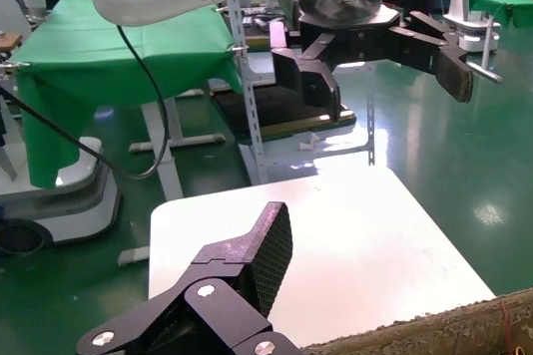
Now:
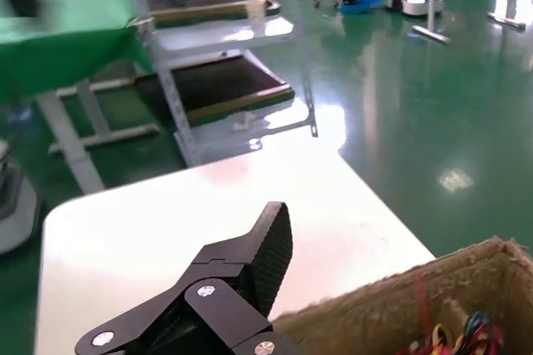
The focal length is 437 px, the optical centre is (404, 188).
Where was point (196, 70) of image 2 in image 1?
[269, 88]
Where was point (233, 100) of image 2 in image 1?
[300, 120]
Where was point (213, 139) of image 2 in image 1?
[280, 155]
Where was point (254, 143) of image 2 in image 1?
[316, 162]
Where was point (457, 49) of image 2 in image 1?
[507, 88]
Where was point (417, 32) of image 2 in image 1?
[471, 68]
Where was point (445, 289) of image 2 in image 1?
[523, 318]
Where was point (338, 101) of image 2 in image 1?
[390, 128]
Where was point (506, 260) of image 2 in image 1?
out of view
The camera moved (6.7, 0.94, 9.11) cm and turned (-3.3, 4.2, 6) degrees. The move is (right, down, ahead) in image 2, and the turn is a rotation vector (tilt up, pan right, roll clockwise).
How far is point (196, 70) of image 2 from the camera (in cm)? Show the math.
Match in image 1: (269, 88)
Lens distortion: small
Without the rotation = (269, 88) rotated by (3.3, -4.2, -6) degrees = (219, 75)
Shift in x = 219 − 196 = 23 px
Pixels from centre = 219 − 404 = -185 px
Depth = (focal length × move right − pixels from centre × move ahead) / shift = (437 × 6.7 − (-185) × 9.11) / 23 = (2927.9 − (-1685.35)) / 23 = 4613.25 / 23 = 200.6 cm
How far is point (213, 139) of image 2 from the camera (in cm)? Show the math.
Match in image 1: (280, 155)
Lens distortion: small
Without the rotation = (280, 155) rotated by (3.3, -4.2, -6) degrees = (240, 144)
Shift in x = 240 − 213 = 27 px
Pixels from centre = 240 − 404 = -164 px
Depth = (focal length × move right − pixels from centre × move ahead) / shift = (437 × 6.7 − (-164) × 9.11) / 27 = (2927.9 − (-1494.04)) / 27 = 4421.94 / 27 = 163.8 cm
